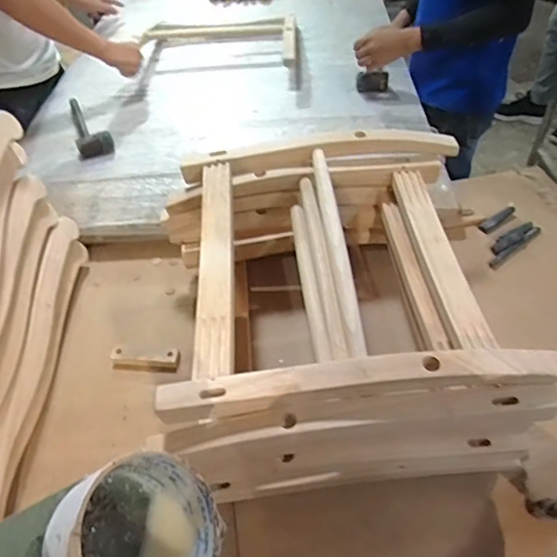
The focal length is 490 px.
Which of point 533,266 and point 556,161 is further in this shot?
point 556,161

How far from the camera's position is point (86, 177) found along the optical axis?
3.625 ft

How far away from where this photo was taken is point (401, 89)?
50.96 inches

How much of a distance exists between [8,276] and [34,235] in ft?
0.41

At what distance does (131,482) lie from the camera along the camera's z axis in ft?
1.01

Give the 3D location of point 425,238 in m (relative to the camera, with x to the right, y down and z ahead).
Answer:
(0.211, -0.058, 0.698)

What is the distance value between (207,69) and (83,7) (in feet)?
2.16

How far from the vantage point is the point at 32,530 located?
259mm

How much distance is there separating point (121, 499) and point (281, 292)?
623 mm

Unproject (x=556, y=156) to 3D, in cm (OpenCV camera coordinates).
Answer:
(142.9, -62.9, 250.6)

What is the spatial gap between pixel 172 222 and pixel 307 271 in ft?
0.91

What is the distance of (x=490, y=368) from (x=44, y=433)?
0.66 meters

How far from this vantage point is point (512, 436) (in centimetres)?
59.3

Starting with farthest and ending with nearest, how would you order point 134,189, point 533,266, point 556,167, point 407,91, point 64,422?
point 556,167, point 407,91, point 134,189, point 533,266, point 64,422

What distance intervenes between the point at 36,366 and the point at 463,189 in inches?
34.72

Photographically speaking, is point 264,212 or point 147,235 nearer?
point 264,212

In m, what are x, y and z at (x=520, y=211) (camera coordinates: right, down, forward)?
(0.516, -0.143, 1.039)

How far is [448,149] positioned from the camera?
818mm

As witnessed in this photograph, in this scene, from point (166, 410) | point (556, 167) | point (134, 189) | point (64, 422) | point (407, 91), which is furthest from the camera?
point (556, 167)

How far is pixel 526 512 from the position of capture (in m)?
0.64

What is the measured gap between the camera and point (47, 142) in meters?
1.25

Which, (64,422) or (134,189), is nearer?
(64,422)

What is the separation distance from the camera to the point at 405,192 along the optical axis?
0.79m
